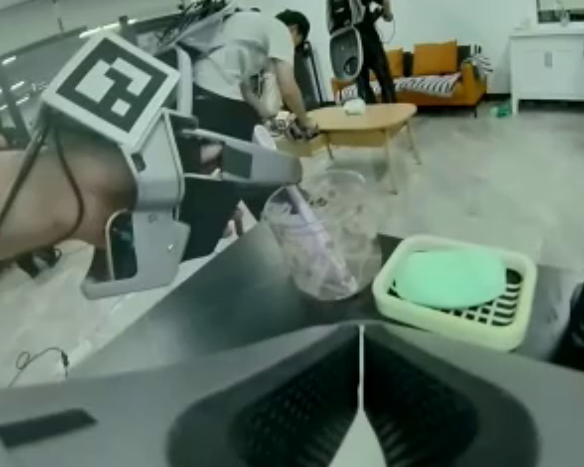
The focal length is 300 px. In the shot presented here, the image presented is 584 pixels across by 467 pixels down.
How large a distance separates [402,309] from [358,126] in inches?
63.76

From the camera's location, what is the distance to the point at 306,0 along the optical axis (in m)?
3.305

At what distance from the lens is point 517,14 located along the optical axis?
189.2 centimetres

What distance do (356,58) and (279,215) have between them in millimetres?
2235

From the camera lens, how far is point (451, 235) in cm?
129.4

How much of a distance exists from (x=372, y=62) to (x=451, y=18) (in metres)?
1.374

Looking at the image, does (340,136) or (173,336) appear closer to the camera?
(173,336)

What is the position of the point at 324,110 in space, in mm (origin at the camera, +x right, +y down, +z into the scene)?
(229, -937, 2146)

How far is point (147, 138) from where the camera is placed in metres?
0.168

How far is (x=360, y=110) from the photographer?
1.819 metres

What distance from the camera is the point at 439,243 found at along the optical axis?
251 mm

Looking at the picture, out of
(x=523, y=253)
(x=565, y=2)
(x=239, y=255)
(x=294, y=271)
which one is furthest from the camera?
(x=565, y=2)

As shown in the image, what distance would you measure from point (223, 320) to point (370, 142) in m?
1.578

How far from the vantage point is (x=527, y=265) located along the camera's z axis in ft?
0.641

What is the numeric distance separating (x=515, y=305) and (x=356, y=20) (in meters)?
2.383

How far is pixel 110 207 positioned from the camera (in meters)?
0.175

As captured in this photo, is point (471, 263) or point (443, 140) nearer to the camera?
point (471, 263)

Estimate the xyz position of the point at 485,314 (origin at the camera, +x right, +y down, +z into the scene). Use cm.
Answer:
(13.7, 6.5, 18.9)

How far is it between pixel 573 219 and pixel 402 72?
2583mm

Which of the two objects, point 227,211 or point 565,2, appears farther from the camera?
point 565,2

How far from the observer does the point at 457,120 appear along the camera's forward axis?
2.386 metres

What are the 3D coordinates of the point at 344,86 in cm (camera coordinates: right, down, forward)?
(57.5, -172.2, 318.9)

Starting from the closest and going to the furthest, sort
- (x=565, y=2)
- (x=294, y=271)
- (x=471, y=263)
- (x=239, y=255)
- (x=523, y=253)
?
(x=471, y=263)
(x=294, y=271)
(x=239, y=255)
(x=523, y=253)
(x=565, y=2)
